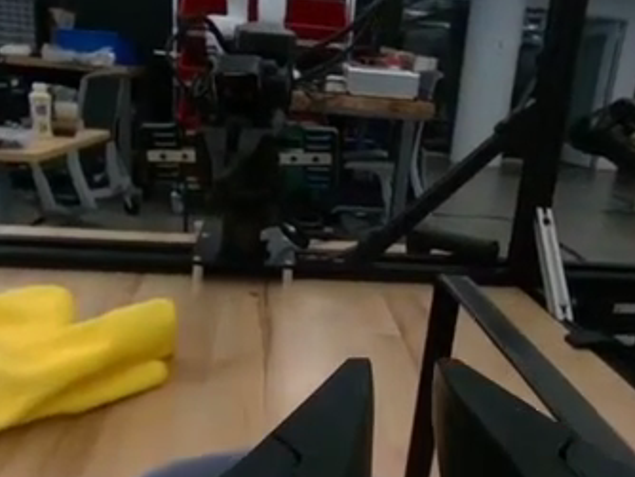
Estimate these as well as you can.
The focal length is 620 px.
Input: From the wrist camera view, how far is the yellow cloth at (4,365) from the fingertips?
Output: About 38.6 cm straight-line.
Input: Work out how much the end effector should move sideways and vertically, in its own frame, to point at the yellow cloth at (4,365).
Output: The gripper should go 24.6 cm left and 13.2 cm down.
